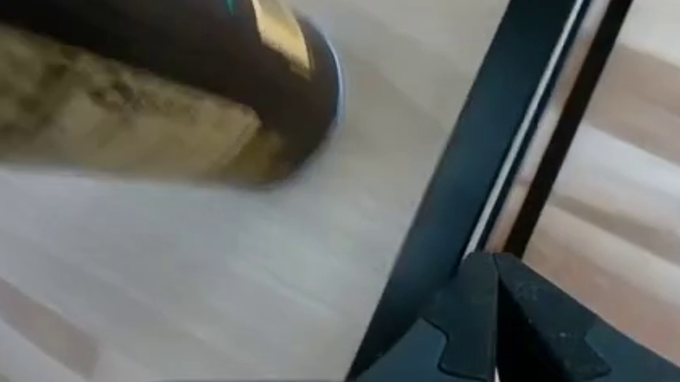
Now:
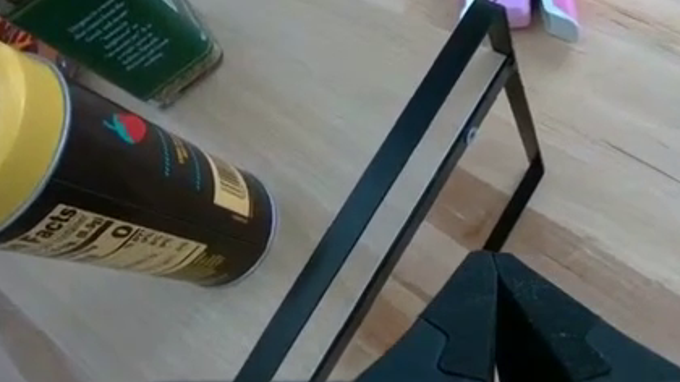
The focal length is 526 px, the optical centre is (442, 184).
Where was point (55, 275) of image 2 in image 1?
[29, 216]
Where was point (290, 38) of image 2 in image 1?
out of view
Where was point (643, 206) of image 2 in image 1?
out of view
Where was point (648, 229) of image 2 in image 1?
out of view
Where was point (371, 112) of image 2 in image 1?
out of view
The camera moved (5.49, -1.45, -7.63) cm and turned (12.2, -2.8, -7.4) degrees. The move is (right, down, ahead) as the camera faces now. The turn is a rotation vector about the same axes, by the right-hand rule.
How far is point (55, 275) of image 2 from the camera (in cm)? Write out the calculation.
In image 1: (29, 216)
Lens distortion: small
Without the rotation = (29, 216) rotated by (-12.2, 2.8, 7.4) degrees = (52, 276)
Parallax in x = 52 - 55 = -3 px, too small to triangulate
Estimated depth ~ 41.3 cm
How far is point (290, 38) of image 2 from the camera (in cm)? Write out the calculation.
In image 1: out of view, so can't triangulate
Estimated depth ~ 42.7 cm
